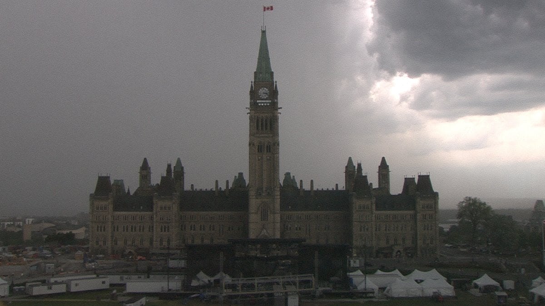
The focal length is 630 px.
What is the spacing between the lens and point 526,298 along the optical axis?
78.2 m

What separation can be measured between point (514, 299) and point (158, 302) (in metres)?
44.7

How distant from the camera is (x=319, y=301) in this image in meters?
79.6

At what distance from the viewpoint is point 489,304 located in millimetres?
75938

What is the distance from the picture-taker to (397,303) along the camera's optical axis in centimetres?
7788

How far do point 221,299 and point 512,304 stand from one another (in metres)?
35.4

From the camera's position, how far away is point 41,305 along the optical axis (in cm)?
7606

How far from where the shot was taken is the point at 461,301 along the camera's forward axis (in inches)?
3115

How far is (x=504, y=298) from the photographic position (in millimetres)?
75312

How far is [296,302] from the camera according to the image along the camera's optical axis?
7519cm

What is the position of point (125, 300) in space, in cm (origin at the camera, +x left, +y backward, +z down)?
(1841, -7838, 1849)

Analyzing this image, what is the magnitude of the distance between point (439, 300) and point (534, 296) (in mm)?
11371

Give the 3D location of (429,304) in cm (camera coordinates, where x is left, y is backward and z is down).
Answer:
(-1925, -7700, 1867)

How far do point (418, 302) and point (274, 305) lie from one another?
721 inches

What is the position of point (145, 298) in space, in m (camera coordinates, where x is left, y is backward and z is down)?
(15.87, -78.44, 18.28)

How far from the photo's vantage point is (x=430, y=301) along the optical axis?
79.6m
